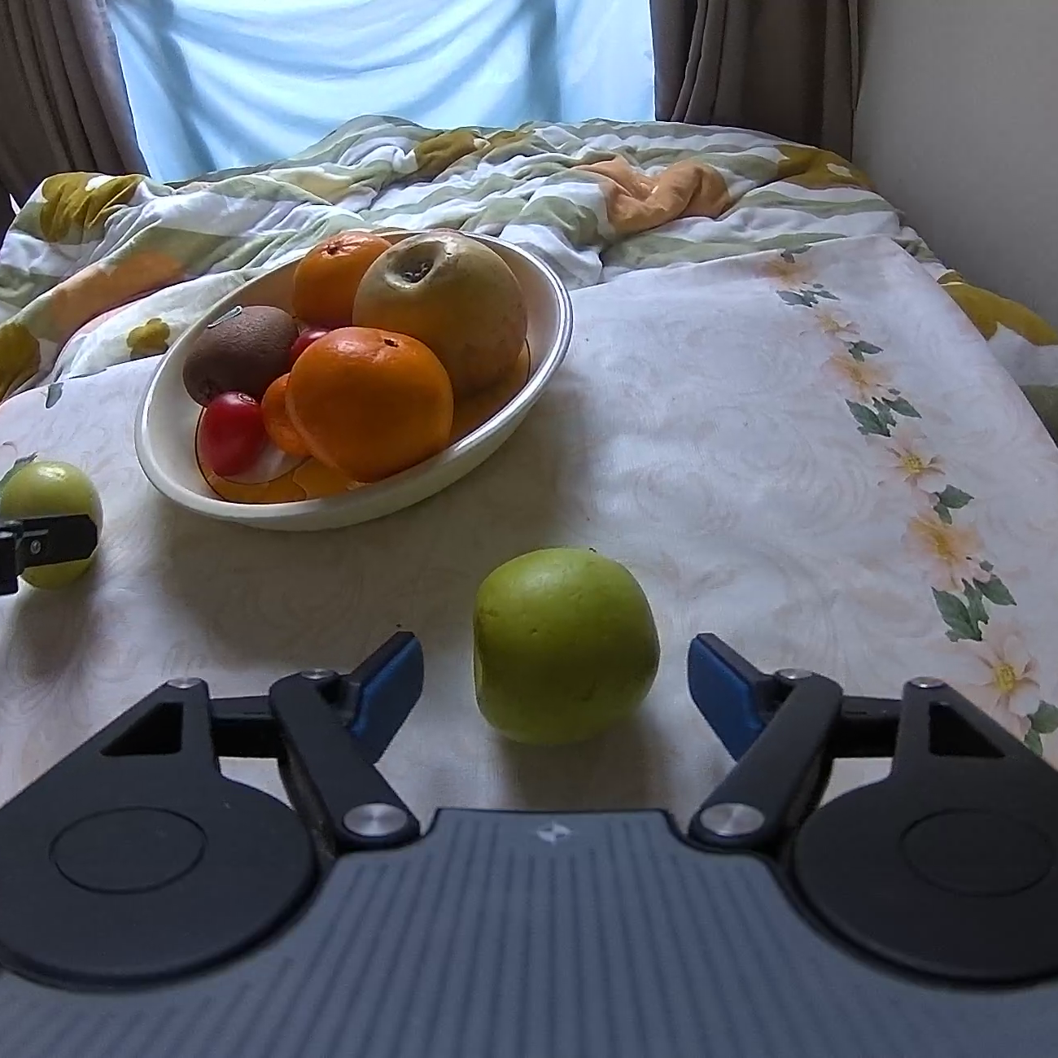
**Ignoring how they appear in the image, which is smaller: the small red fruit seen at (233,435) or the kiwi?**
The small red fruit

**what move in the camera's directions, left/right, up/down and forward/back, gets the orange seen at (369,398) to where the kiwi seen at (242,351) is? Roughly is fine.**
Left: 8 cm, up: 3 cm, forward: 5 cm

**From the orange seen at (369,398) to the small red fruit seen at (233,435): what is the 3D move in camera-relative left/right, up/down and forward/back? Roughly is fine.**
Left: 7 cm, down: 0 cm, forward: 4 cm

**I need to know whether the orange seen at (369,398) is too wide for fingers that open to 4 cm. Is it?**
Yes

